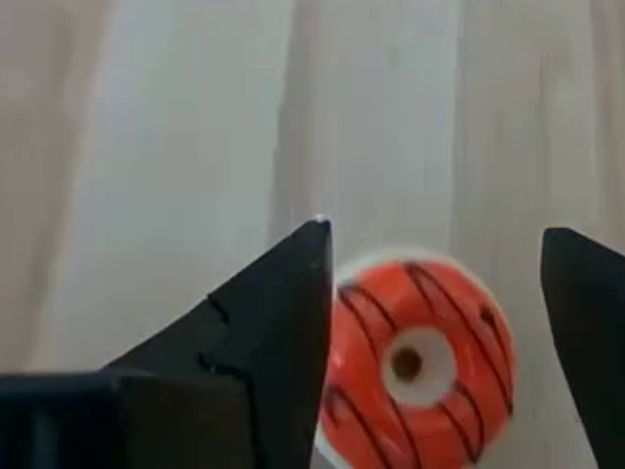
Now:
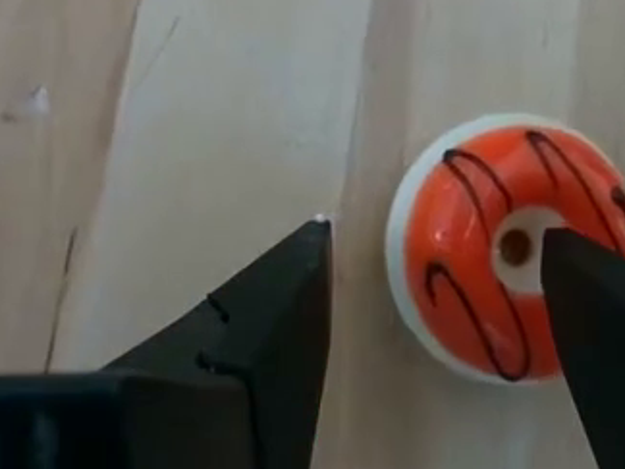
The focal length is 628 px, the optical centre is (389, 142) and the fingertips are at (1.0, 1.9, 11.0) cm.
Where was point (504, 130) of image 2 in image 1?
[389, 264]
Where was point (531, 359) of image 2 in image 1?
[422, 467]
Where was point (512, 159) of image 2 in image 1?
[396, 291]
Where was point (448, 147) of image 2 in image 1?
[343, 284]
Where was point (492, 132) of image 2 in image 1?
[379, 267]
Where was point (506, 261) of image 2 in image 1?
[398, 378]
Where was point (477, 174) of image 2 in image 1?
[367, 307]
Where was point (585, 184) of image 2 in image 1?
[458, 307]
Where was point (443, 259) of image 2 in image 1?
[341, 383]
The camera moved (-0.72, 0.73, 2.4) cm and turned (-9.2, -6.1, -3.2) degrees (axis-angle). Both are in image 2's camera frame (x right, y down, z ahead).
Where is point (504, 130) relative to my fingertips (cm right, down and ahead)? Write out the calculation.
Match in image 1: (389, 264)
Lens distortion: small
Without the rotation = (389, 264) rotated by (9.2, 6.1, 3.2) degrees = (452, 164)
Parallax in x = 452 - 504 = -52 px
Pixels from centre = 452 - 389 = 63 px
Depth = (focal length · move right - pixels from centre · move ahead) / parallax = (628 · (-0.72) - 63 · 2.4) / (-52) = (-452.16 - 151.2) / (-52) = -603.36 / (-52) = 11.6 cm
Right of the camera = (x - centre x) · depth / focal length = (504 - 389) · 11.6 / 628 = 2.1 cm
Down from the camera = (y - centre y) · depth / focal length = (130 - 142) · 11.6 / 628 = -0.2 cm
Offset = (right, down, depth) - fingertips = (2.1, -0.2, 11.6) - (1.0, 1.9, 11.0) = (1.1, -2.1, 0.6) cm
Between the fingers? maybe
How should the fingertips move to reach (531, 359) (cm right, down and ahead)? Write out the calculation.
Match in image 1: (422, 467)
Lens distortion: small
Without the rotation = (422, 467) rotated by (9.2, 6.1, 3.2) degrees = (471, 353)
Parallax in x = 471 - 531 = -60 px
Pixels from centre = 471 - 389 = 82 px
Depth = (focal length · move right - pixels from centre · move ahead) / parallax = (628 · (-0.72) - 82 · 2.4) / (-60) = (-452.16 - 196.8) / (-60) = -648.96 / (-60) = 10.8 cm
Right of the camera = (x - centre x) · depth / focal length = (531 - 389) · 10.8 / 628 = 2.4 cm
Down from the camera = (y - centre y) · depth / focal length = (359 - 142) · 10.8 / 628 = 3.7 cm
Offset = (right, down, depth) - fingertips = (2.4, 3.7, 10.8) - (1.0, 1.9, 11.0) = (1.4, 1.8, -0.2) cm
Between the fingers? maybe
